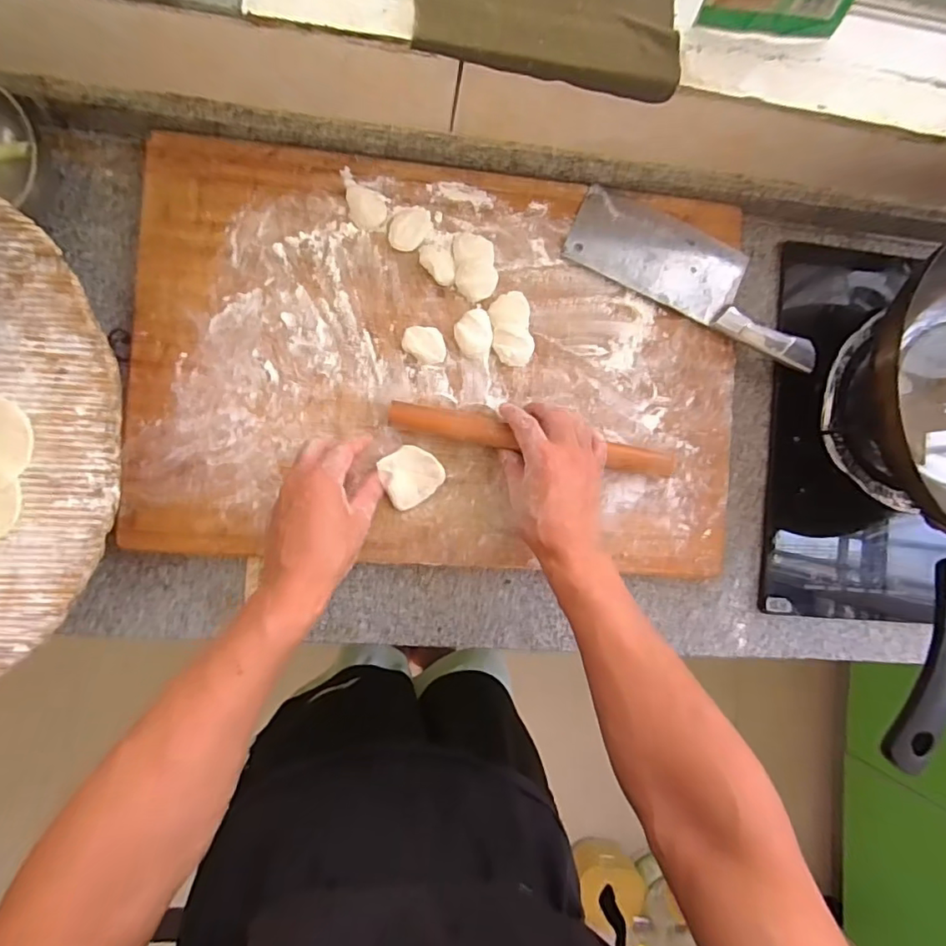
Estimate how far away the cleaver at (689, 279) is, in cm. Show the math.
Endpoints: (569, 230), (815, 350)
Actual span ≈ 28.0 cm
Apparent span = sqrt((815 - 569)^2 + (350 - 230)^2) = 274 px
Focal length ≈ 550 px
Distance from the camera = focal length * actual span / apparent span = 550 * 28.0 / 274 = 56.2 cm
